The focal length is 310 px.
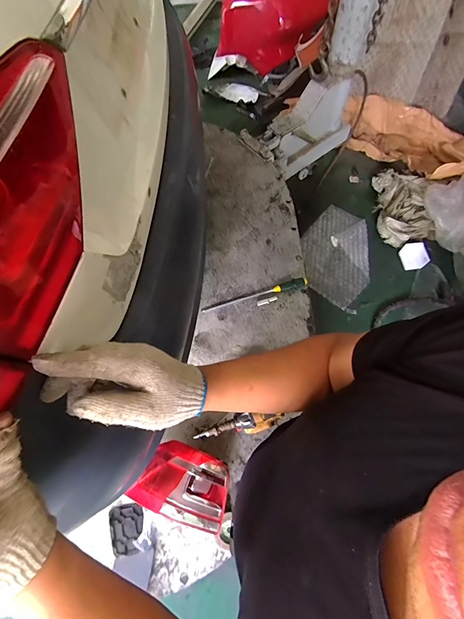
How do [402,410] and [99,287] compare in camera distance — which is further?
[99,287]

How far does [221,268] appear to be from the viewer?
48.06 inches

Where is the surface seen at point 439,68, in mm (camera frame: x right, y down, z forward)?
(1353, -1573, 2025)

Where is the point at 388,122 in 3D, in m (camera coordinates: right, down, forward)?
(1.065, -1.268, 2.111)

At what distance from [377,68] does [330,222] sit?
3.525 ft

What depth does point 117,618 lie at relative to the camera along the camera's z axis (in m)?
0.280

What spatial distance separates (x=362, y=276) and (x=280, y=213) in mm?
737

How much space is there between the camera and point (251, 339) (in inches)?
43.48

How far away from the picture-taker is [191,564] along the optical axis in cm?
84.8

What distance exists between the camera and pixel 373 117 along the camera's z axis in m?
2.125

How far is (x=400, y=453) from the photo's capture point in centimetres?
22.6

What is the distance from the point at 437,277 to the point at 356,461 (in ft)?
6.008

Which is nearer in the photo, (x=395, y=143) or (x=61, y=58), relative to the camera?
(x=61, y=58)

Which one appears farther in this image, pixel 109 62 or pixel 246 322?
pixel 246 322

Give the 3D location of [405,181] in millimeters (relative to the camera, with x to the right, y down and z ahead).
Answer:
(1070, -788, 1921)

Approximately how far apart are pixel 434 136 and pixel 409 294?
3.840ft

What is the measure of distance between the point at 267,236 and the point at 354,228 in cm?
88.8

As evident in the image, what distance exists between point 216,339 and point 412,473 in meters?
0.904

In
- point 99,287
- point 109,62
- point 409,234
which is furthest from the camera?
point 409,234

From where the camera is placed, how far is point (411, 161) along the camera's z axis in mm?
2014

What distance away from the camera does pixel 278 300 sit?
3.780 ft

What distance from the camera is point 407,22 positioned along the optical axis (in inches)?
76.00

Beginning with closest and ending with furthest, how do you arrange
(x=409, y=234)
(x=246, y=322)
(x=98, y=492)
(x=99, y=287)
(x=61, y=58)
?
(x=61, y=58) < (x=99, y=287) < (x=98, y=492) < (x=246, y=322) < (x=409, y=234)
